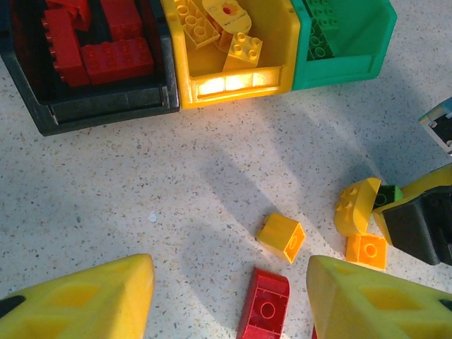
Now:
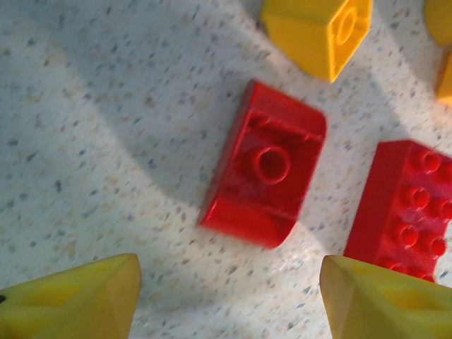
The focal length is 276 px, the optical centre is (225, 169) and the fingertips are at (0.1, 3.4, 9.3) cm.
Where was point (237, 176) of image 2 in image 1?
[253, 315]
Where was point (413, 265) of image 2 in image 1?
out of view
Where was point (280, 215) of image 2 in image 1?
[273, 333]
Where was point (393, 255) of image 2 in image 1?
out of view
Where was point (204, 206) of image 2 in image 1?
[239, 330]
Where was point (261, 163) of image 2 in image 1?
[263, 309]
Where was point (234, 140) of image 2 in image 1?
[251, 299]
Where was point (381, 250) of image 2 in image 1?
out of view
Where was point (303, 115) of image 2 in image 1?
[278, 285]
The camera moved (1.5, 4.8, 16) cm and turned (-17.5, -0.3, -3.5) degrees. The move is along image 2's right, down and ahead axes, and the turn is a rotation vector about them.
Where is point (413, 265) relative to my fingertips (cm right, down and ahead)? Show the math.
In image 1: out of view, so can't triangulate
Depth by eye ≈ 11.5 cm
Right of the camera = (x - centre x) × depth / focal length = (413 - 225) × 11.5 / 276 = 7.8 cm
Down from the camera = (y - centre y) × depth / focal length = (265 - 169) × 11.5 / 276 = 4.0 cm
From the fingertips = (right, down, depth) - fingertips = (7.8, 4.0, 11.5) - (0.1, 3.4, 9.3) = (7.7, 0.6, 2.2) cm
Would the fingertips close on that exact spot? no
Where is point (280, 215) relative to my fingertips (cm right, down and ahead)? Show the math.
In image 1: (273, 333)
Lens distortion: small, but there's too little parallax to triangulate reliably
Depth by eye ≈ 9.8 cm
Right of the camera = (x - centre x) × depth / focal length = (280 - 225) × 9.8 / 276 = 2.0 cm
Down from the camera = (y - centre y) × depth / focal length = (215 - 169) × 9.8 / 276 = 1.6 cm
From the fingertips = (right, down, depth) - fingertips = (2.0, 1.6, 9.8) - (0.1, 3.4, 9.3) = (1.9, -1.8, 0.5) cm
Would the fingertips close on that exact spot? maybe
